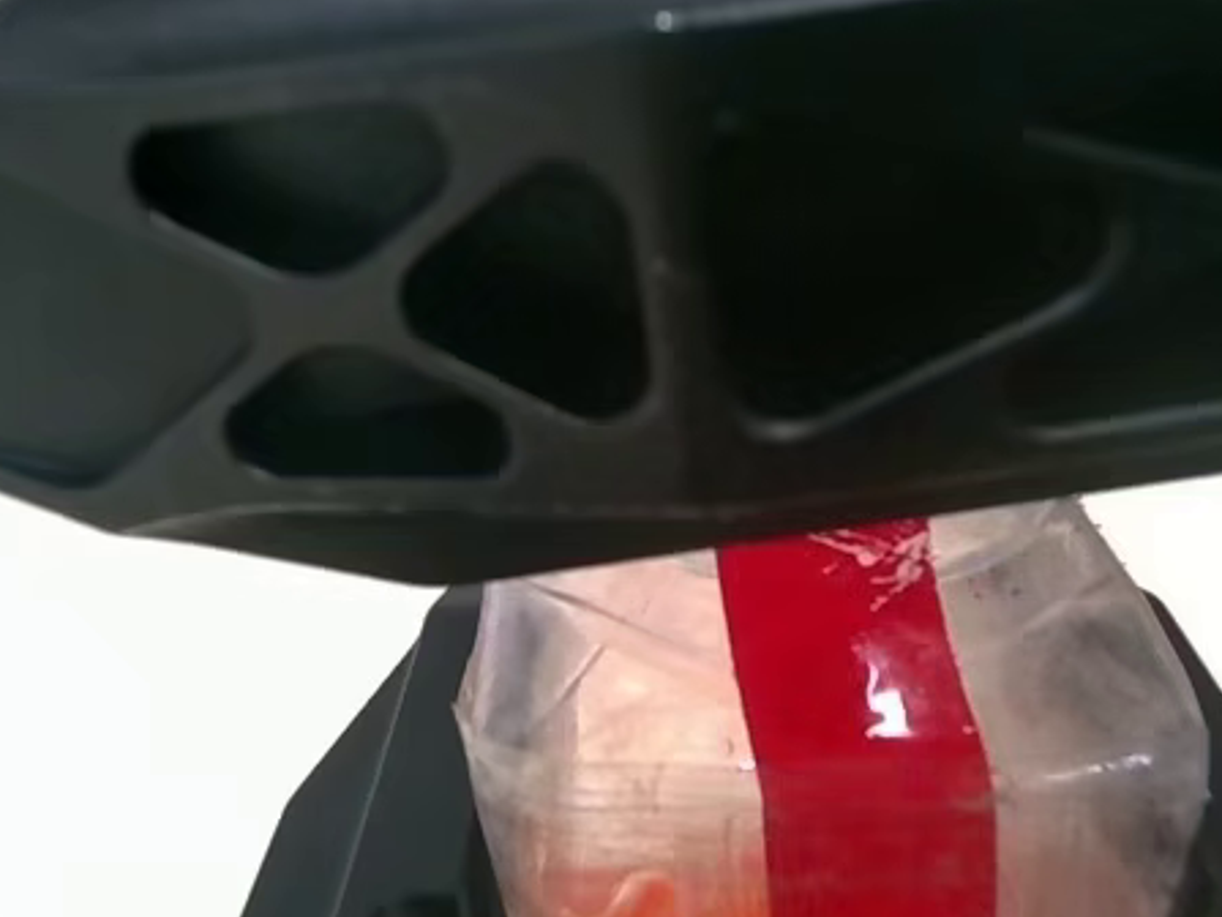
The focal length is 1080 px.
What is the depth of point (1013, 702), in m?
0.060
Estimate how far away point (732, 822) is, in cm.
5.9
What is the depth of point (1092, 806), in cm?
5.9
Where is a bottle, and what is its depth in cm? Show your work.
Location: (822, 869)
Opposite edges: (499, 884), (1203, 796)
Apparent size = √((1203 − 499)² + (884 − 796)²) = 709 px
Actual size ≈ 4.0 cm
Distance = focal length × actual size ÷ apparent size = 1080 × 4.0 ÷ 709 = 6.1 cm
